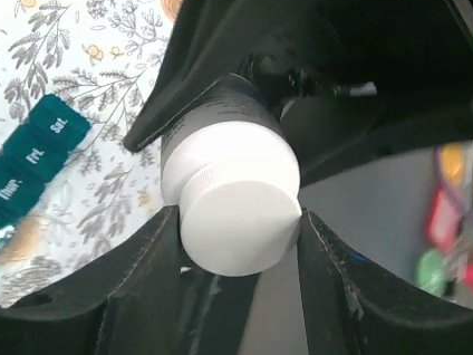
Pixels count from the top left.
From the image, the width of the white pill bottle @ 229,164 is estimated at 43 mm.
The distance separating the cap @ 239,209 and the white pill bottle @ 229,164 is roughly 14 mm.
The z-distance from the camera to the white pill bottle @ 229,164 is 133 mm.
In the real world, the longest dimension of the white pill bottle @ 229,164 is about 62 mm.
